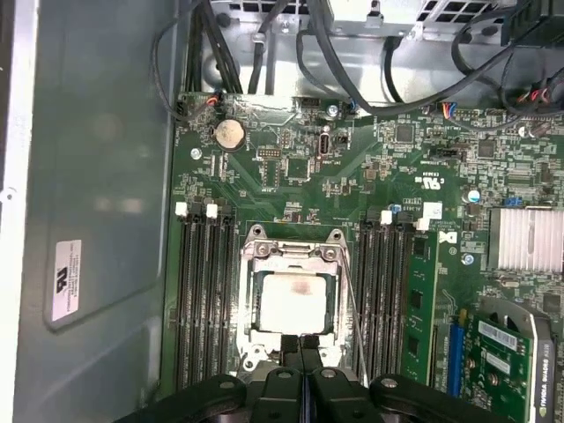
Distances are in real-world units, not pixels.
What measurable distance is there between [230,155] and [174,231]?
6.6 cm

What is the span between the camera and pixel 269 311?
9.32 inches

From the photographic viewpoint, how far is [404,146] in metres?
0.245

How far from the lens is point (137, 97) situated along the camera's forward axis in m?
0.188

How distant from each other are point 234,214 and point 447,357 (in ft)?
0.589

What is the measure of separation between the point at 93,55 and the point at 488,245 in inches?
10.20

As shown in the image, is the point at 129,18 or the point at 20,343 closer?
the point at 20,343

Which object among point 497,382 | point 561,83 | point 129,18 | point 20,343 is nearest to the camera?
point 20,343

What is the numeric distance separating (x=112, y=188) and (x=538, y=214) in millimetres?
265

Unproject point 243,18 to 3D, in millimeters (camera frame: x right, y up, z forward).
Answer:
(-27, 148, 260)

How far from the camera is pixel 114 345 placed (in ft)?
0.593

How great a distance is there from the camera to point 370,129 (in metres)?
0.246

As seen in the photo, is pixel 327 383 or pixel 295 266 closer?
pixel 327 383

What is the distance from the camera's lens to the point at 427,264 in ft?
0.714

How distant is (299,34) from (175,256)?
18.3 centimetres

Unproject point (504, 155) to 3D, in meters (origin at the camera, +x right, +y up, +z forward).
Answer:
(0.158, 0.042, 0.244)

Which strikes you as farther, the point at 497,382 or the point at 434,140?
the point at 434,140

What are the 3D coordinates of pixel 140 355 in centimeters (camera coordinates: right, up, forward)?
(-8.9, -8.9, 22.1)

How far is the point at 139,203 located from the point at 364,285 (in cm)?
15.5

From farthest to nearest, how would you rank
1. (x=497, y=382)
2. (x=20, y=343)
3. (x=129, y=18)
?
1. (x=497, y=382)
2. (x=129, y=18)
3. (x=20, y=343)

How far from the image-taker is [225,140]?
240 mm

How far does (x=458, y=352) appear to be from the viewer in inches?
9.17

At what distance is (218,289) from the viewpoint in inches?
9.62
